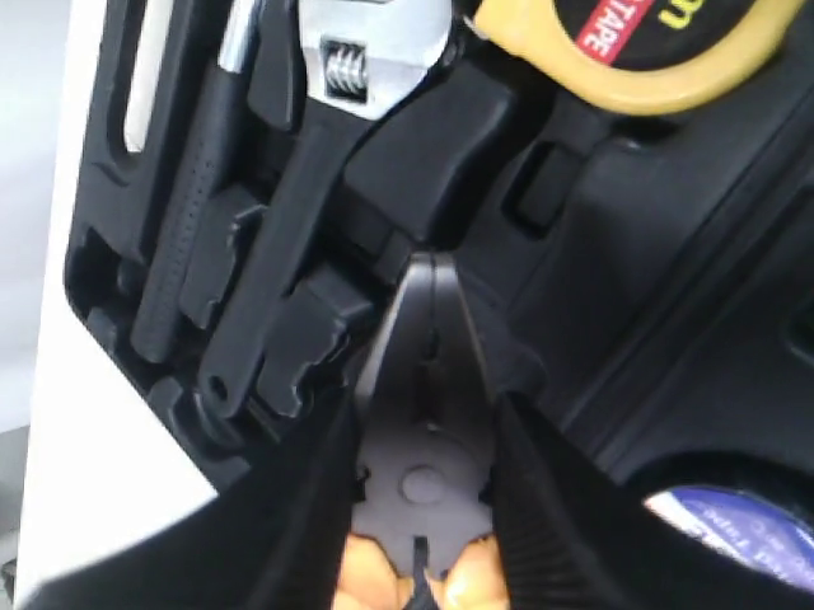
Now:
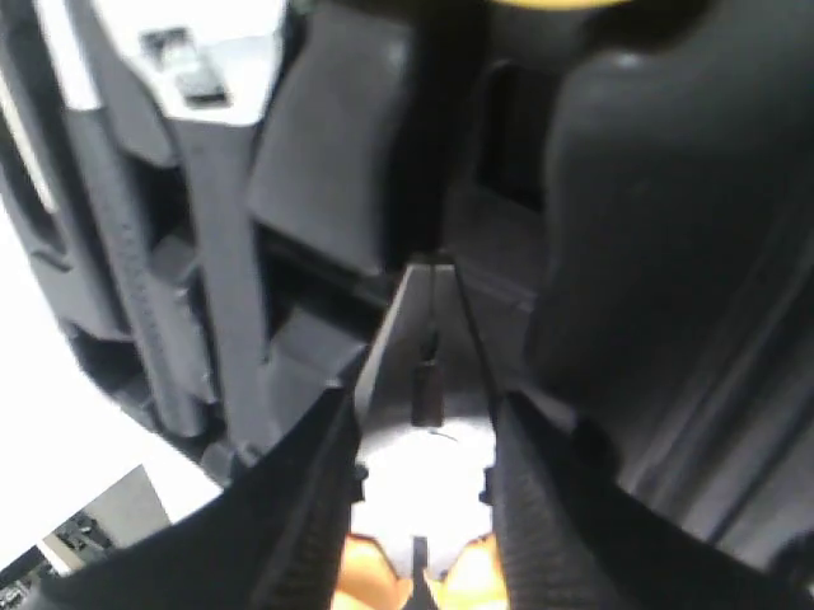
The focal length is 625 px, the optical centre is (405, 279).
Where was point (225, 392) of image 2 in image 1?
[221, 321]
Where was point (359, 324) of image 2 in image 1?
[369, 289]
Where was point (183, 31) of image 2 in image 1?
[364, 48]
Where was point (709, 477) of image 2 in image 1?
[596, 413]
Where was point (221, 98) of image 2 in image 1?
[360, 96]
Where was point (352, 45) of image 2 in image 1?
[477, 92]
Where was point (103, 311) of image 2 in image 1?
[135, 231]
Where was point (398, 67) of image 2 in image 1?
[498, 117]
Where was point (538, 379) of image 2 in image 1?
[510, 331]
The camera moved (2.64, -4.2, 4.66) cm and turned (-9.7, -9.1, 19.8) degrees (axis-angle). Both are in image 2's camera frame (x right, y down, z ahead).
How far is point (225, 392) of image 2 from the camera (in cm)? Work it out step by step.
In image 1: (221, 321)
Lens distortion: small
Corrected for the turn = (221, 321) rotated by (9.7, 9.1, -19.8) degrees = (330, 258)
Shift in y = 258 - 392 = -134 px
Pixels from centre = 258 - 279 = -21 px
Depth = (focal length * move down - pixels from centre * move ahead) / shift = (625 * (-4.2) - (-21) * 4.66) / (-134) = (-2625 - (-97.86)) / (-134) = -2527.14 / (-134) = 18.9 cm
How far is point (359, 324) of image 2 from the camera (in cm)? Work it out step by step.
In image 1: (369, 289)
Lens distortion: small
Corrected for the turn = (369, 289) rotated by (9.7, 9.1, -19.8) degrees = (454, 179)
Shift in y = 179 - 324 = -145 px
Pixels from centre = 179 - 279 = -100 px
Depth = (focal length * move down - pixels from centre * move ahead) / shift = (625 * (-4.2) - (-100) * 4.66) / (-145) = (-2625 - (-466)) / (-145) = -2159 / (-145) = 14.9 cm
